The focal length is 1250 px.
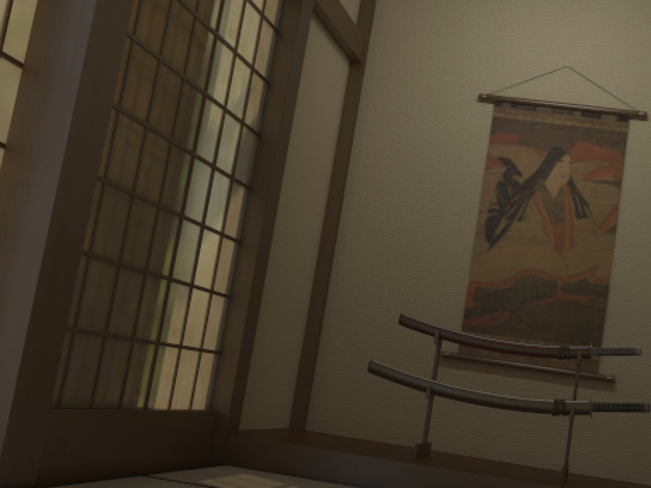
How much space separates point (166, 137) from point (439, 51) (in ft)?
9.25

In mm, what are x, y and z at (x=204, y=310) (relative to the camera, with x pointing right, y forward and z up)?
(-509, 5414, -277)

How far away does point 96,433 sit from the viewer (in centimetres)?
439

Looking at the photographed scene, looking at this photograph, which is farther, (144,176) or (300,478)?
(300,478)

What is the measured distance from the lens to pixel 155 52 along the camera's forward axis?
4.49 m

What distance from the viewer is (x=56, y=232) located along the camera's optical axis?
377cm

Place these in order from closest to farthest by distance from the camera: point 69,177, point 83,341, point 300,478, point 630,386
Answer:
point 69,177, point 83,341, point 300,478, point 630,386

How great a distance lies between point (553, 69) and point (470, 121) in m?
0.56

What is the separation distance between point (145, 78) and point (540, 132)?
307cm

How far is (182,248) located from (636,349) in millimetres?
2246

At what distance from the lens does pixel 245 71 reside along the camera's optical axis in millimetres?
5476

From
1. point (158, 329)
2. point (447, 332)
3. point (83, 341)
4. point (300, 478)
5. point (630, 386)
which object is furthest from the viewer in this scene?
point (630, 386)

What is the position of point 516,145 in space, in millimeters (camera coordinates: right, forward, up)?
(1074, 6935, 551)

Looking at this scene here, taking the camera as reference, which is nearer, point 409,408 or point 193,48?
point 193,48

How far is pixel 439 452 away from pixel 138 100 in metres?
3.11

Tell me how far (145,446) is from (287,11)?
2.15 m

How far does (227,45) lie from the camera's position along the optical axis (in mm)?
5189

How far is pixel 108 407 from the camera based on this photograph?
458 centimetres

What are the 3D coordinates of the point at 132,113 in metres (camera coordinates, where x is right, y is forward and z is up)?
(-0.67, 4.40, 0.46)

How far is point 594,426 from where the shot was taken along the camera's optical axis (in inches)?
262

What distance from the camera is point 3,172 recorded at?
3778 mm

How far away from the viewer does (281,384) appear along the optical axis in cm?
671

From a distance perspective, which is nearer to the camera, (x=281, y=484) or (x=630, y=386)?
(x=281, y=484)
